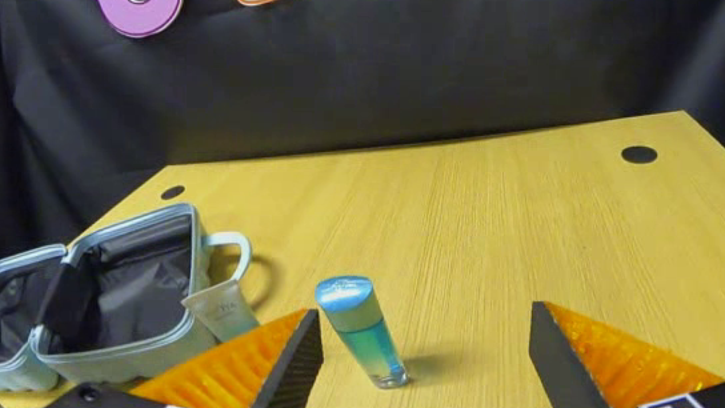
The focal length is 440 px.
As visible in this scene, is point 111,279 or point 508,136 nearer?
point 111,279

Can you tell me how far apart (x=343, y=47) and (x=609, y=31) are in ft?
1.518

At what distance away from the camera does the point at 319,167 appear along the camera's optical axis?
79.5 centimetres

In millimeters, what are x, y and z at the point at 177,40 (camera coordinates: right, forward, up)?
(-384, 752, 349)

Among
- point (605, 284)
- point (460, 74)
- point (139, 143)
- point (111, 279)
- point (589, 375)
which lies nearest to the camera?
point (589, 375)

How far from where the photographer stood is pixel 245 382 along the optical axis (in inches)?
4.47

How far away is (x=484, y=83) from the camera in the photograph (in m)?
0.682

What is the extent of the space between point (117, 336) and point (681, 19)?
1003 mm

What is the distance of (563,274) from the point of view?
41.4 centimetres

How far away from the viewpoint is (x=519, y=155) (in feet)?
2.151

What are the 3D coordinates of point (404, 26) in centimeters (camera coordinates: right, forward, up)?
(6.4, 65.0, 33.1)

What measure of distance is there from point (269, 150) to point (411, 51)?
37.2 centimetres

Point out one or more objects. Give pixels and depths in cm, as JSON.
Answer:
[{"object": "bottle", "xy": [364, 331], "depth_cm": 28.8}]

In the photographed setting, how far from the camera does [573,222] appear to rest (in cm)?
47.9

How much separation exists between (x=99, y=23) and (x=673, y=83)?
120.6 cm

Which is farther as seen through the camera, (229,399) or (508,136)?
(508,136)

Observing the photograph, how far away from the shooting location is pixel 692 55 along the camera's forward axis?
1.815 feet

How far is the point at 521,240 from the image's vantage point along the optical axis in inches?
19.02
